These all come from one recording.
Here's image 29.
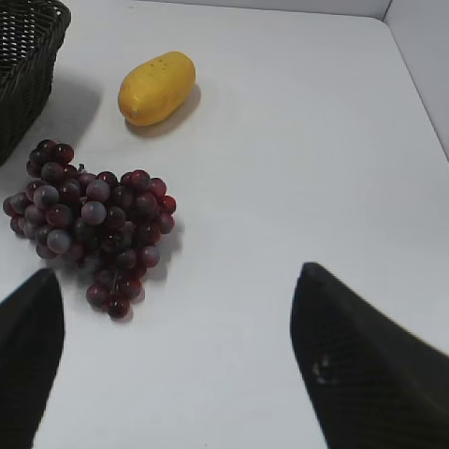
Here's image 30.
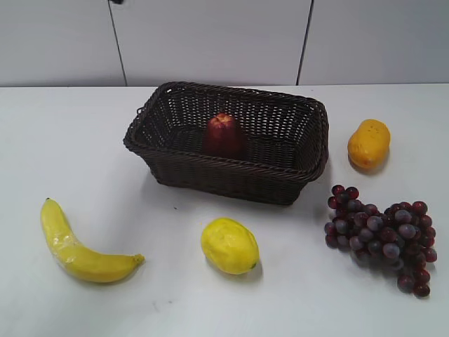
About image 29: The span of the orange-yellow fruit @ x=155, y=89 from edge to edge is 6.3 cm.
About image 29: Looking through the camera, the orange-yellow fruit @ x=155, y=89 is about 48.2 cm away.
